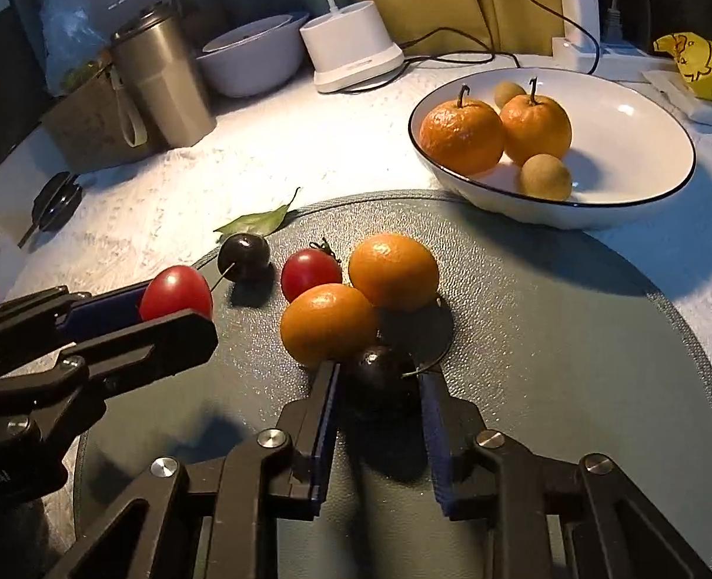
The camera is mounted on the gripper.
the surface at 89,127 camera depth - 0.343 metres
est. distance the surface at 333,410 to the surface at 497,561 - 0.062 metres
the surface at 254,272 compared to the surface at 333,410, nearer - The surface at 333,410
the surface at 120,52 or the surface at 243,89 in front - The surface at 120,52
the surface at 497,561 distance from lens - 0.044 metres
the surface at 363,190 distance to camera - 0.216 metres
